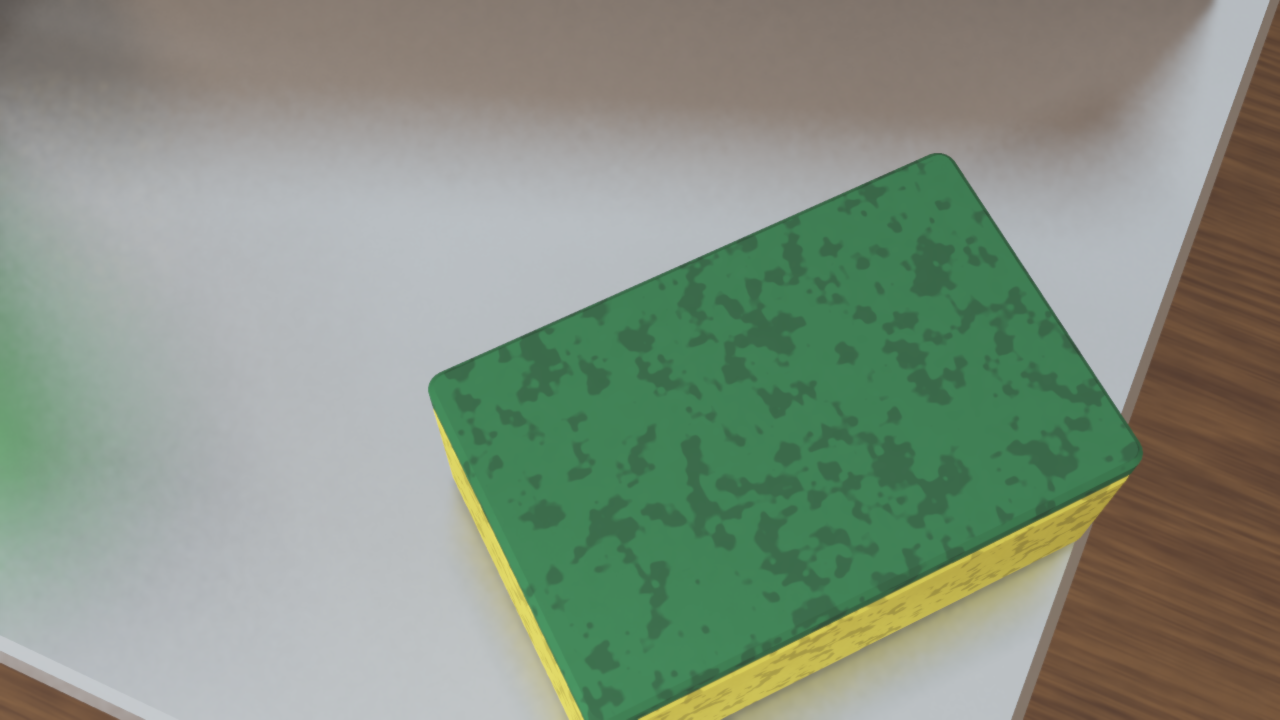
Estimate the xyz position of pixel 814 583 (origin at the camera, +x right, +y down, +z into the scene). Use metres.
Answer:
(0.025, 0.031, 0.238)

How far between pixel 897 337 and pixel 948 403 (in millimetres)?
13

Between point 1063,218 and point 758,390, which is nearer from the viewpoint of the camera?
point 758,390

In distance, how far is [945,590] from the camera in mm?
261

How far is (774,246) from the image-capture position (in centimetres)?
25.9

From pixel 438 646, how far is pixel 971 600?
0.087 metres

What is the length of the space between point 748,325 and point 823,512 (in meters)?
0.031

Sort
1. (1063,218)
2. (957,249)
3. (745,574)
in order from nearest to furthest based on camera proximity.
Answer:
(745,574), (957,249), (1063,218)

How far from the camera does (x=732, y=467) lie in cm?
24.5

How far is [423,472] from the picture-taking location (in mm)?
285

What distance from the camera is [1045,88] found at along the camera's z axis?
316 millimetres

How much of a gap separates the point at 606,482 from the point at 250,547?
0.071m

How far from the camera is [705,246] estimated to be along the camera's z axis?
30.2cm

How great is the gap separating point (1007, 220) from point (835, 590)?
9.6 centimetres

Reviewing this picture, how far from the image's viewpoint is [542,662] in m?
0.268

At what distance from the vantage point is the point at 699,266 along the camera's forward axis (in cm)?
25.8

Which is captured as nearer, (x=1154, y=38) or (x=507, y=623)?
(x=507, y=623)

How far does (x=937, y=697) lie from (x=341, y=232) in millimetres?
131

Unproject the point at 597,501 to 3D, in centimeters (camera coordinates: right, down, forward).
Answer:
(-0.6, 2.0, 24.2)

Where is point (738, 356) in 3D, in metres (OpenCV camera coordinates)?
(0.015, -0.001, 0.252)

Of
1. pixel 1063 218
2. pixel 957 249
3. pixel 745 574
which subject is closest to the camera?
pixel 745 574

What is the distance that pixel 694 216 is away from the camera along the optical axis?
0.304 m
